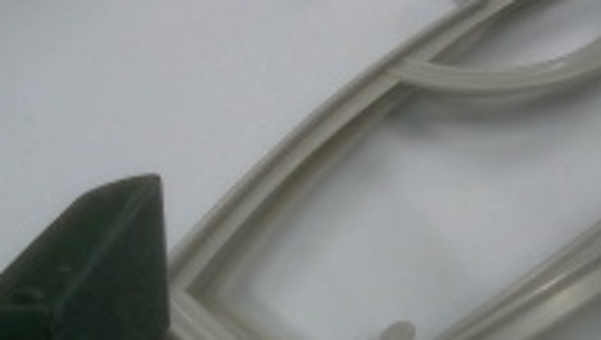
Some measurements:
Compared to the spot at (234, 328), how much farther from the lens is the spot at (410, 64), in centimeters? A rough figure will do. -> Seen from the camera, the spot at (410, 64) lies further off than the spot at (234, 328) by about 3 centimeters.
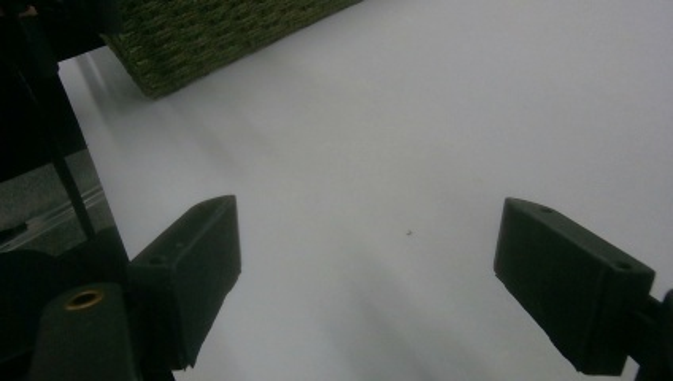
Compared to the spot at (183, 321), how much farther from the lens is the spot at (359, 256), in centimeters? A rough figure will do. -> Seen from the camera, the spot at (359, 256) lies further off than the spot at (183, 321) by about 12 centimeters.
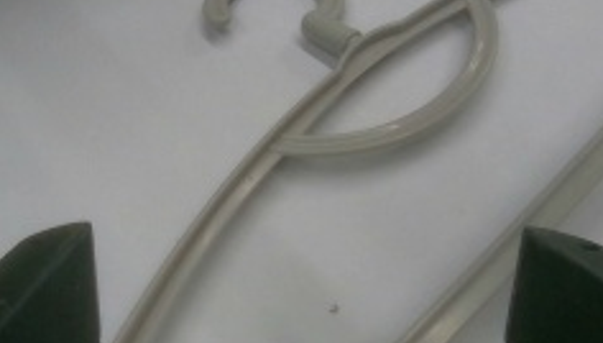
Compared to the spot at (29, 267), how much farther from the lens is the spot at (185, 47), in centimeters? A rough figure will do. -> Seen from the camera, the spot at (185, 47) lies further off than the spot at (29, 267) by about 18 centimeters.
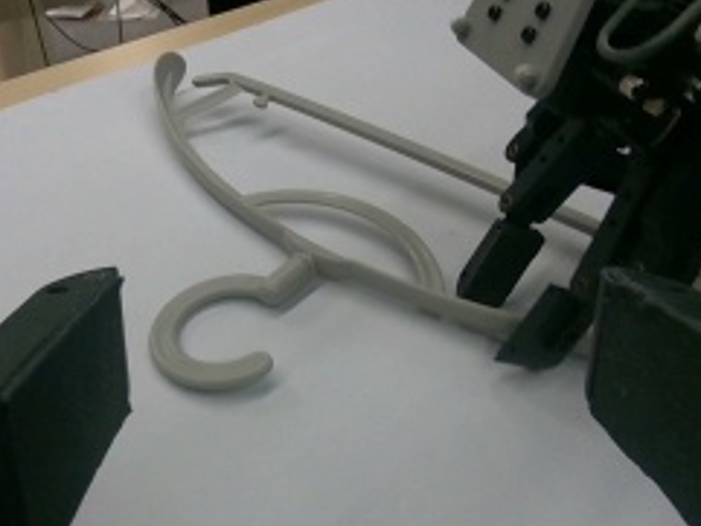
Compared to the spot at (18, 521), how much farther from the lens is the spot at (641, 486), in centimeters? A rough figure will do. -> Seen from the camera, the spot at (641, 486) lies further off than the spot at (18, 521) by about 16 centimeters.
